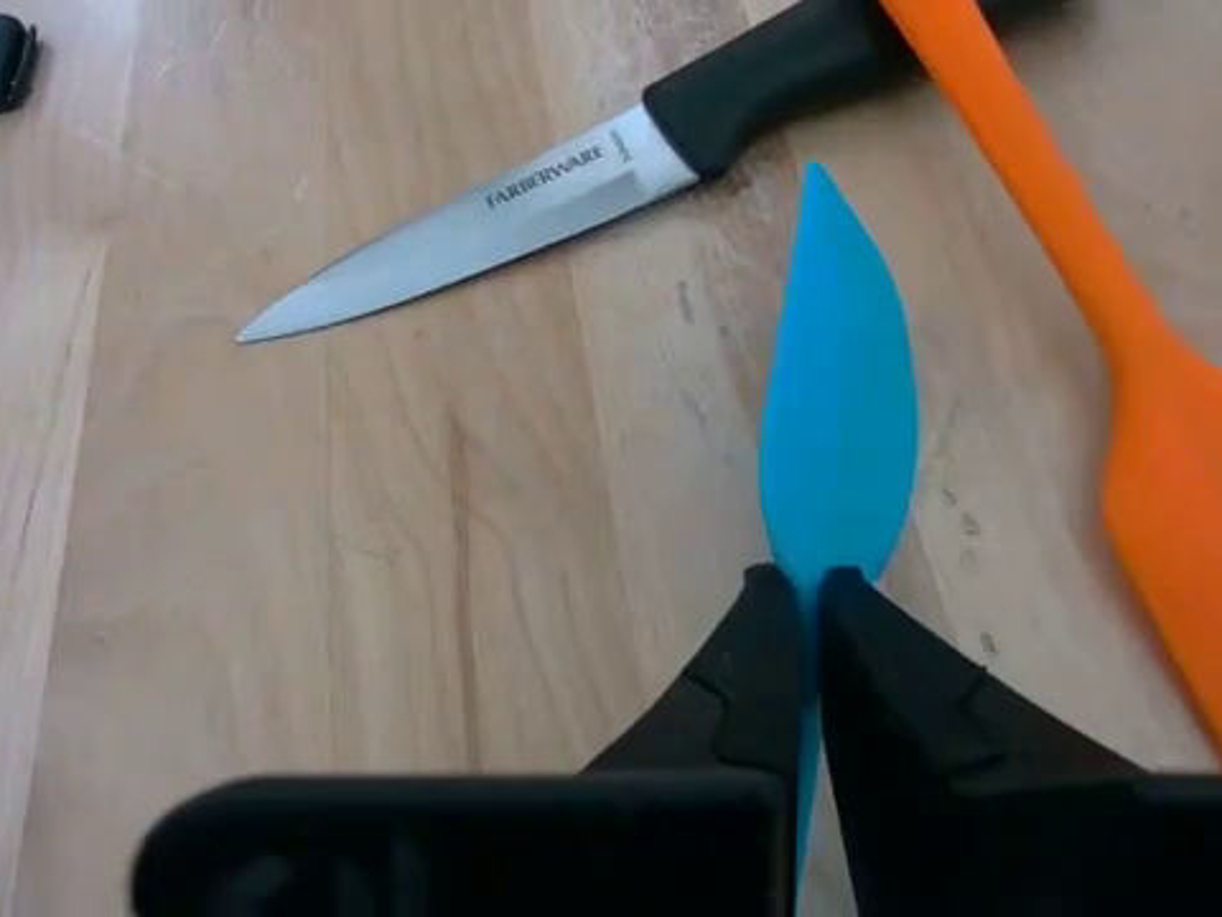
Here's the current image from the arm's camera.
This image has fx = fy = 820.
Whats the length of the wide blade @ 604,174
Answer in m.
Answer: 0.063m.
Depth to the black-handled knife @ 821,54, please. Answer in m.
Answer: 0.121m.
